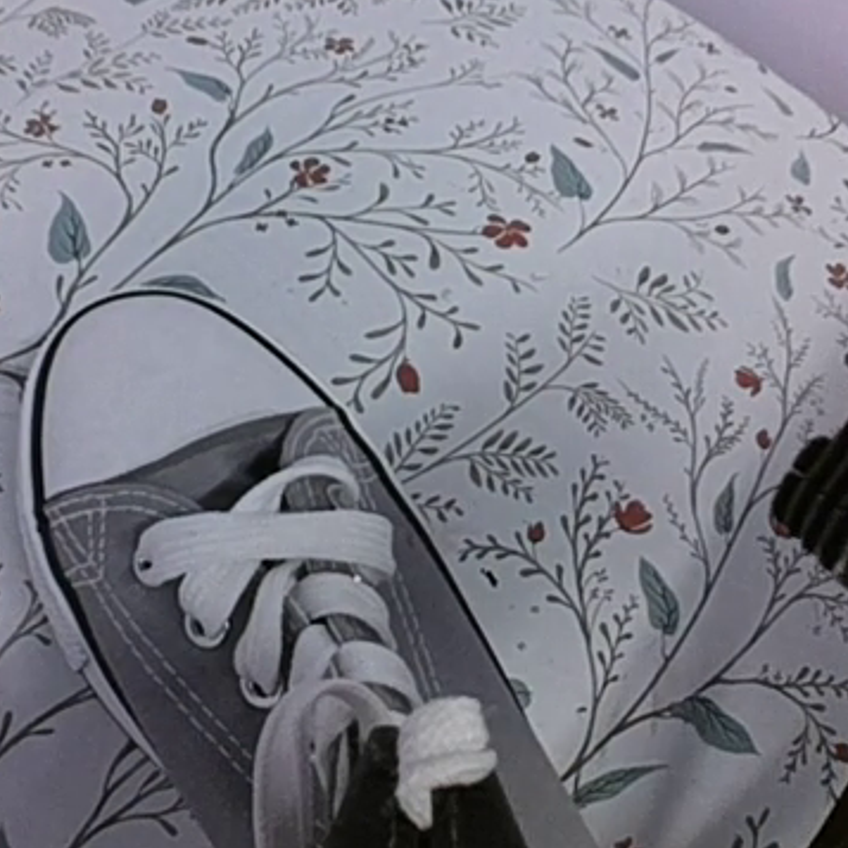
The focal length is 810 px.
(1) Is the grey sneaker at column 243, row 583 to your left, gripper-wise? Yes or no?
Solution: yes
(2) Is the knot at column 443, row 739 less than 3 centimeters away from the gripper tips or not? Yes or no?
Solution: yes
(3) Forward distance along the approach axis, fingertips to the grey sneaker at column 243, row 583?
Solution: 1.8 inches
